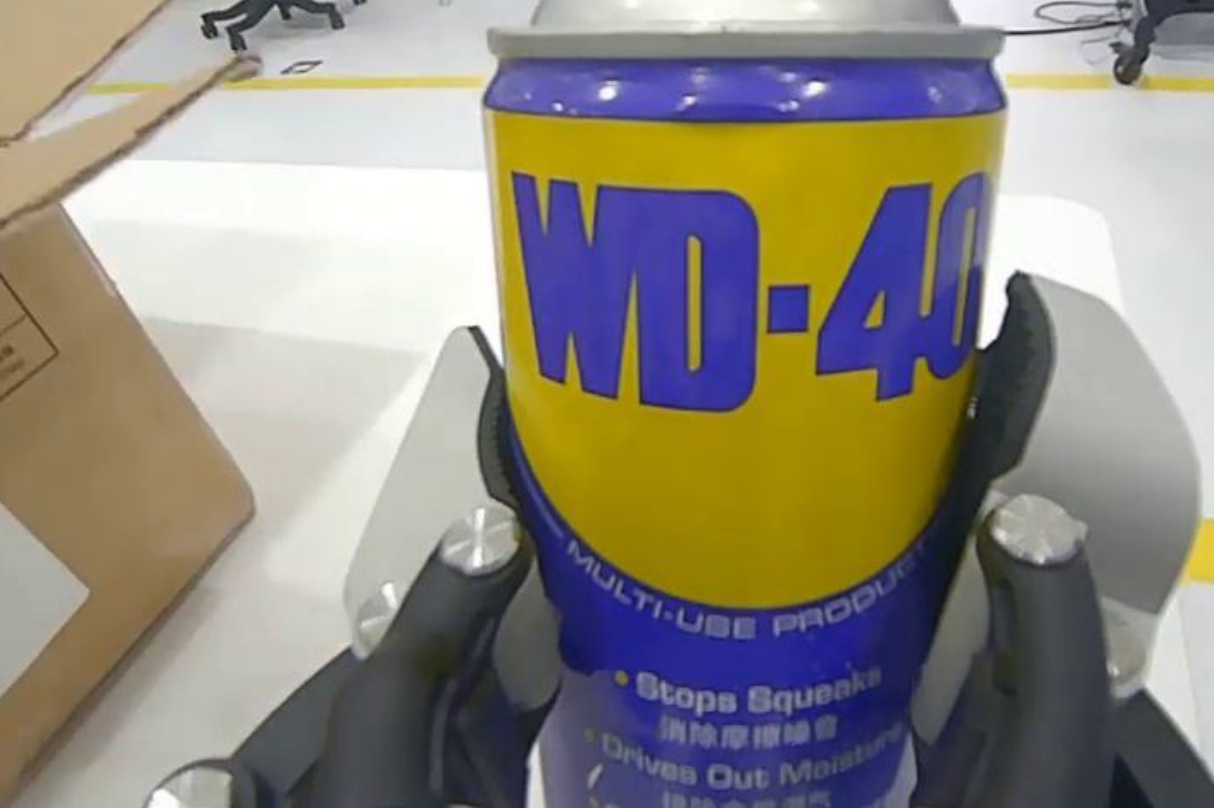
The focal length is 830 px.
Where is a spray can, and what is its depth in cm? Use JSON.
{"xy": [744, 130], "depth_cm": 7.6}
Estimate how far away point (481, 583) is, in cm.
8.4
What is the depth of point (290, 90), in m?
2.69
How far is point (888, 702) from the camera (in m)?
0.10
